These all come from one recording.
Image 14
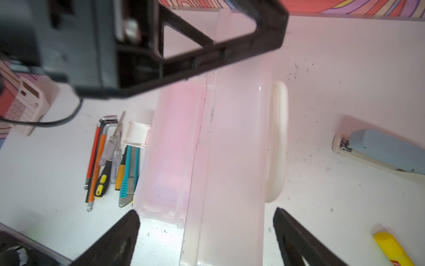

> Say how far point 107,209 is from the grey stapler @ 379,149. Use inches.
Roughly 22.0 inches
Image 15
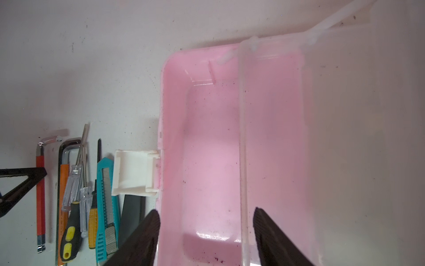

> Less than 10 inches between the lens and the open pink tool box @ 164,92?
Yes
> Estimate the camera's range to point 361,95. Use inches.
Roughly 7.7 inches
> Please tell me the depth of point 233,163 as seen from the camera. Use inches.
Roughly 8.5 inches
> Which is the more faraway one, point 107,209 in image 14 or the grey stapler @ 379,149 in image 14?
Point 107,209 in image 14
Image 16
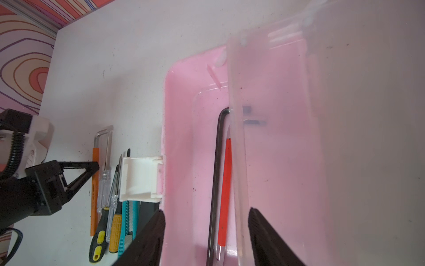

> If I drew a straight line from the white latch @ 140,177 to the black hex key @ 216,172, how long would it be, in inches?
Roughly 3.9 inches
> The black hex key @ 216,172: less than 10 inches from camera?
Yes
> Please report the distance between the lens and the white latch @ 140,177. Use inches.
Roughly 7.3 inches
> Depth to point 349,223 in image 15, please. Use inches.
Roughly 7.1 inches
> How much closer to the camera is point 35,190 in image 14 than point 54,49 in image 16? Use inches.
4.6 inches
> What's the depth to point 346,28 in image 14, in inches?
Roughly 15.2 inches
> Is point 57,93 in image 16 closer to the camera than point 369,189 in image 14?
No
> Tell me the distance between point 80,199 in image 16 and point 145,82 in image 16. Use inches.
Roughly 11.1 inches
